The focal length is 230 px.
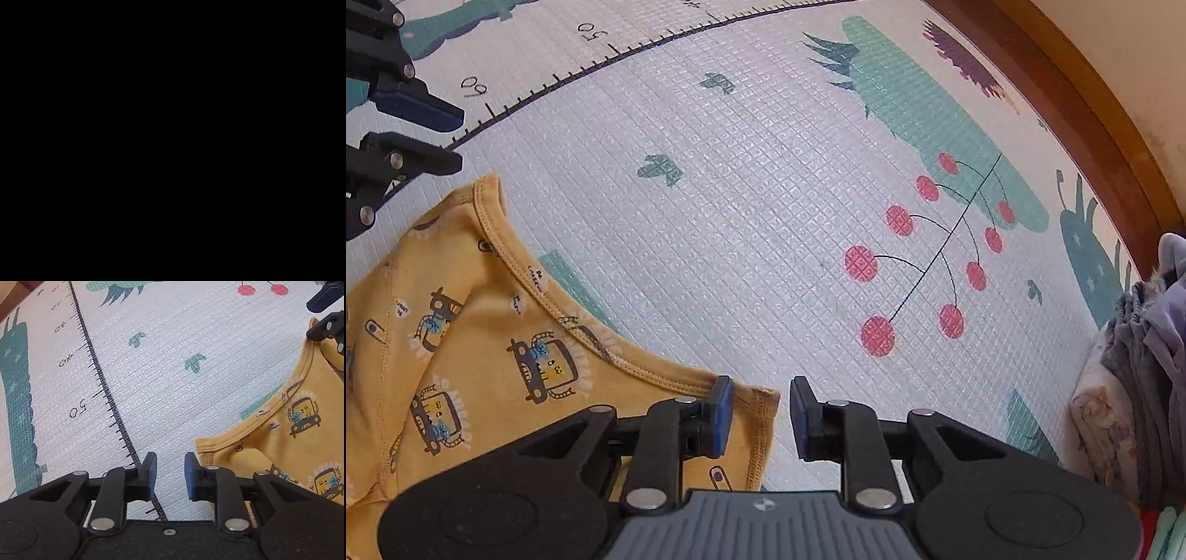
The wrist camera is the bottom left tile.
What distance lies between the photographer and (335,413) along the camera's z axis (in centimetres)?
16.7

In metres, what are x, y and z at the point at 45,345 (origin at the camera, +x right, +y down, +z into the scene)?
(-0.234, -0.135, 0.358)

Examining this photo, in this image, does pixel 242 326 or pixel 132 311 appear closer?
pixel 242 326

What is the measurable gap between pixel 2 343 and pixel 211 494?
63.5 cm

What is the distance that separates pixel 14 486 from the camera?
26.9 centimetres

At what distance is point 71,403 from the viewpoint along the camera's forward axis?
281mm

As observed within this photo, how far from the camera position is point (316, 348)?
187 mm

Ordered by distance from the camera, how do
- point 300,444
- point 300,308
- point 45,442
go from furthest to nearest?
1. point 45,442
2. point 300,308
3. point 300,444

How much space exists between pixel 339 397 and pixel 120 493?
7.86 inches

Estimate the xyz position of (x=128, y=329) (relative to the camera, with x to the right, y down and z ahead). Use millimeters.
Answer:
(-61, -126, 294)

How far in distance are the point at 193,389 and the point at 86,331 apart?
0.718ft

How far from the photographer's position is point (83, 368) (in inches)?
11.66

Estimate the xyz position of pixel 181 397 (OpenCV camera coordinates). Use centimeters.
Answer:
(1.0, -2.4, 23.2)

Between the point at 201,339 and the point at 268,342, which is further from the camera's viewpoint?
the point at 201,339

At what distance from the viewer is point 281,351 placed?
212 mm

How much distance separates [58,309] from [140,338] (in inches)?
10.34

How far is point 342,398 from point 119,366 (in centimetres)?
25.3

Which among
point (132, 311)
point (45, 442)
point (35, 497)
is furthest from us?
point (132, 311)

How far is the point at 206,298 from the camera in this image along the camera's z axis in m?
0.270

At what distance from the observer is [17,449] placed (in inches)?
11.44

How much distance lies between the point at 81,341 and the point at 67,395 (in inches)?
3.78

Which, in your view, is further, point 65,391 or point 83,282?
point 83,282

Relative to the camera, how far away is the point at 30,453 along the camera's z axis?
0.912ft
